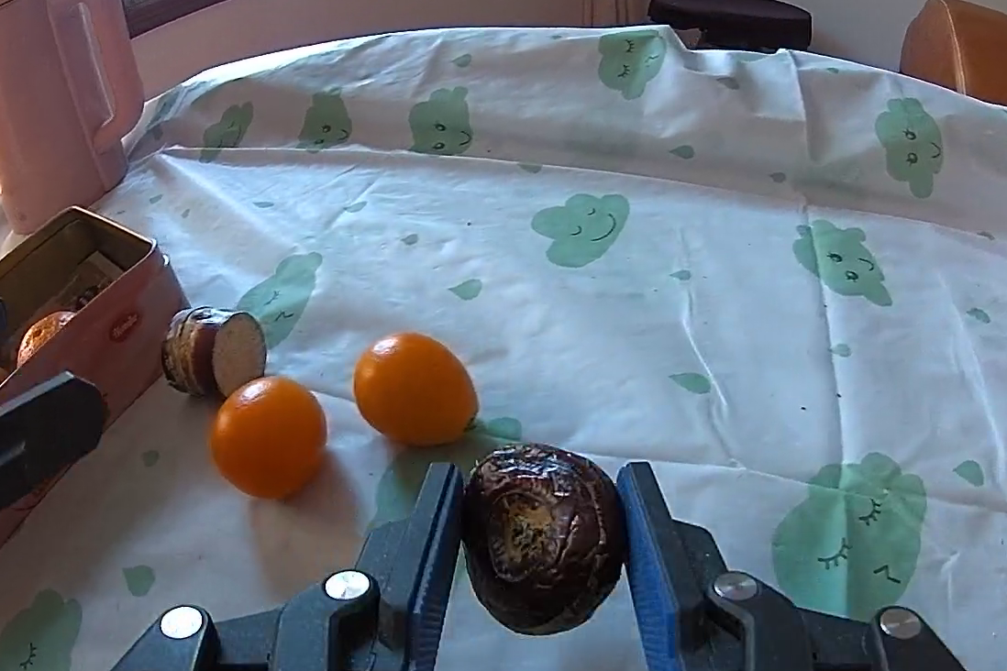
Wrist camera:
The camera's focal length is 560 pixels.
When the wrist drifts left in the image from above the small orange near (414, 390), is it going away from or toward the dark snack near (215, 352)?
toward
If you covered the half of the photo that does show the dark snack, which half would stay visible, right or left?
right
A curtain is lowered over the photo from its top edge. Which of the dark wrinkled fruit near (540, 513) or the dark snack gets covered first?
the dark snack
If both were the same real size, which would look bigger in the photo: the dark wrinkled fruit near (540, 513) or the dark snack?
the dark wrinkled fruit
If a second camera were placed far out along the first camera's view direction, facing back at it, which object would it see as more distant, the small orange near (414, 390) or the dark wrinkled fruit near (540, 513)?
the dark wrinkled fruit
